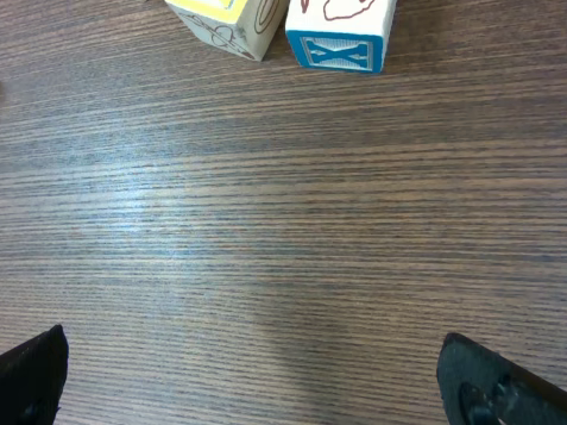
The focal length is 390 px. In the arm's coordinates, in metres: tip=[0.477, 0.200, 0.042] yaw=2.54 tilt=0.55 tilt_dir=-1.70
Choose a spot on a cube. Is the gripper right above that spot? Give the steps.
Cube: pixel (336, 25)
Where the gripper would land: (290, 311)
Error right in the picture ≈ 0.020 m
Error up in the picture ≈ 0.090 m
Picture right, in the arm's axes = (cos(yaw), sin(yaw)) = (cos(2.54), sin(2.54)) = (-0.824, 0.566)
Picture up, in the arm's axes = (-sin(yaw), cos(yaw)) = (-0.566, -0.824)
Move = error right × picture right + error up × picture up = 0.020 × (-0.824, 0.566) + 0.090 × (-0.566, -0.824) = (-0.067, -0.063) m
New position = tip + move = (0.477, 0.200) + (-0.067, -0.063) = (0.410, 0.137) m
Length of the move = √((-0.067)² + (-0.063)²) = 0.092 m
Lined up (within 0.02 m)? 0.092 ≥ 0.02, so no
